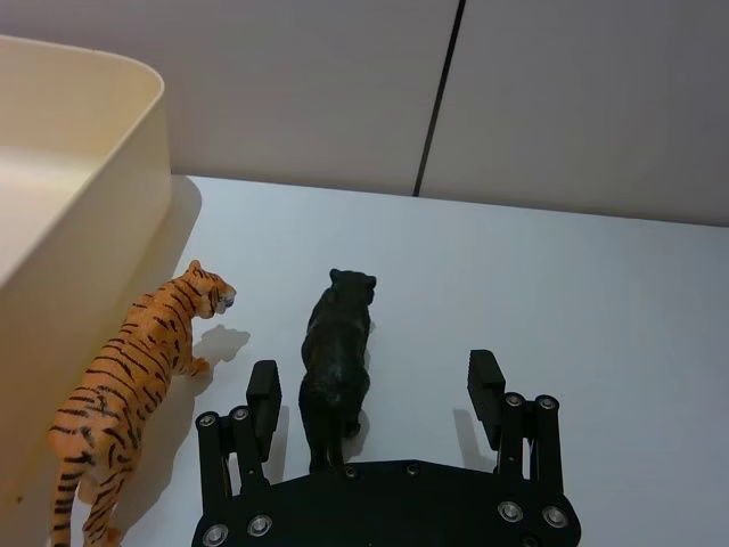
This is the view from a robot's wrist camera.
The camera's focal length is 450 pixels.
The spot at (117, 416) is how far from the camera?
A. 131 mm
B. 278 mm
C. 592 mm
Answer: A. 131 mm
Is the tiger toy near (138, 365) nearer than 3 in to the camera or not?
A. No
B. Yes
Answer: A. No
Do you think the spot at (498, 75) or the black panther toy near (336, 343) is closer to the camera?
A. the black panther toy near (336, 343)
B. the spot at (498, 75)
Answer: A. the black panther toy near (336, 343)
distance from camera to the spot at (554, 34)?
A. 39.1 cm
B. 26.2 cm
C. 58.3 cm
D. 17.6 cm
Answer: B. 26.2 cm
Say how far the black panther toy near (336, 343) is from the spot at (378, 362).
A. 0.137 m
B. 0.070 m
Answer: B. 0.070 m
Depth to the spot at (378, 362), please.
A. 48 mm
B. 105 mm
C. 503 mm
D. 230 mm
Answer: D. 230 mm
